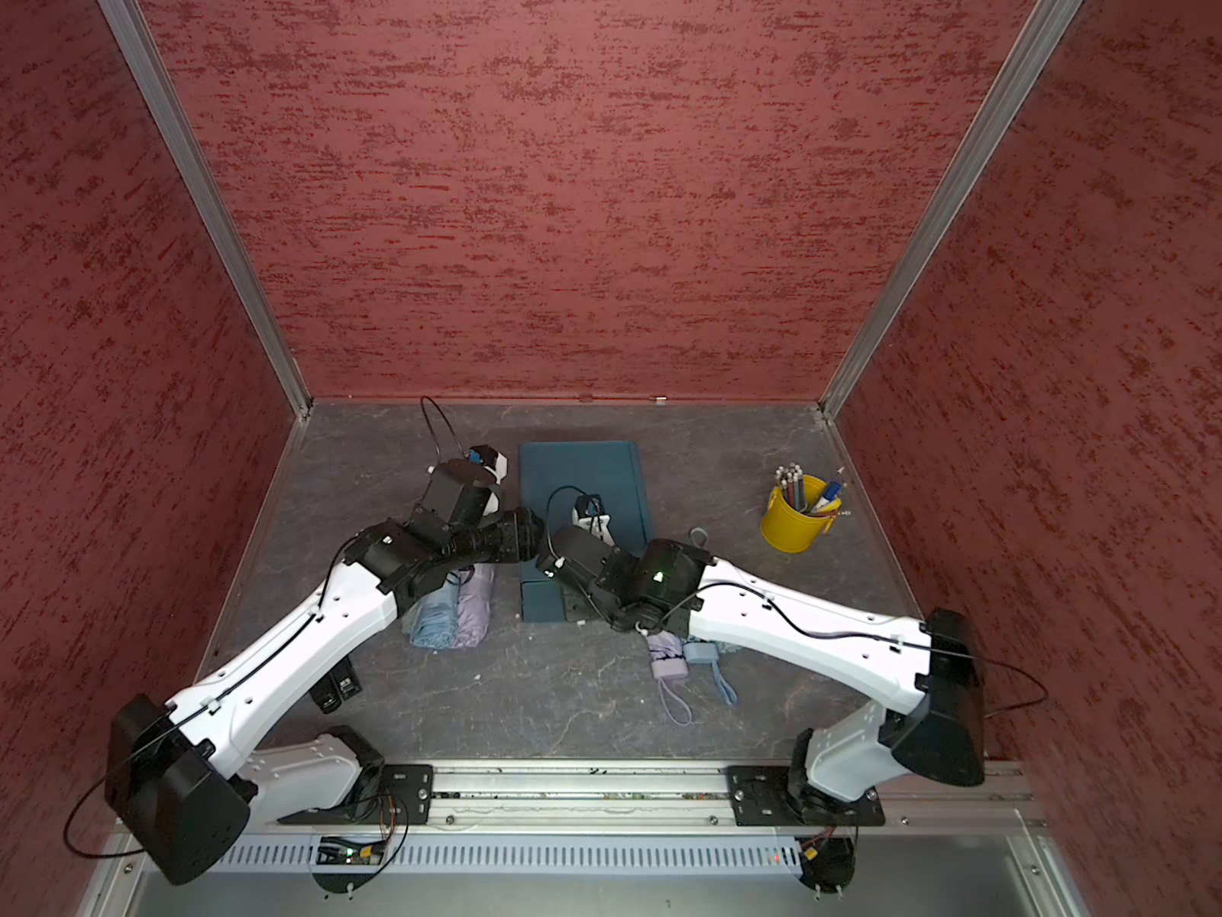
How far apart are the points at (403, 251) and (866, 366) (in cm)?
94.8
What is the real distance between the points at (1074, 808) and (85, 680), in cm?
125.2
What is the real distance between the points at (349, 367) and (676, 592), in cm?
94.3
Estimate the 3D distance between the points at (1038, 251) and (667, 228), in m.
0.512
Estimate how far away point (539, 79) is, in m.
0.775
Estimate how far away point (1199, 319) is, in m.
0.569
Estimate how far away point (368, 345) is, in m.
1.151
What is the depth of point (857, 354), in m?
1.142
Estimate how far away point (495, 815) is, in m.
0.745
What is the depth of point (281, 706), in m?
0.446
